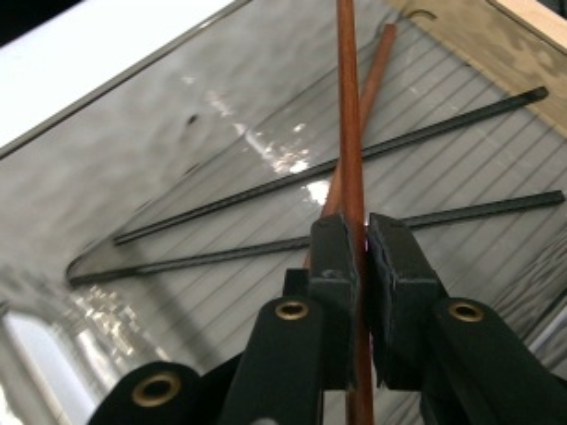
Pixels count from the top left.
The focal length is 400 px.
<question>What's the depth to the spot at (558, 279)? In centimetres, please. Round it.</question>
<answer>12</answer>
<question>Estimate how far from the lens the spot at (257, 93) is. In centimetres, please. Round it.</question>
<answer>21</answer>
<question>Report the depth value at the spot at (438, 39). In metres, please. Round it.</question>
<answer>0.23</answer>
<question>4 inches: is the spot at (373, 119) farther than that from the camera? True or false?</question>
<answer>True</answer>
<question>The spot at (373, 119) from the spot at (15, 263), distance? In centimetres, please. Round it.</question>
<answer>18</answer>
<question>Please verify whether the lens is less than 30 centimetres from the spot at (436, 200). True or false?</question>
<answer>True</answer>
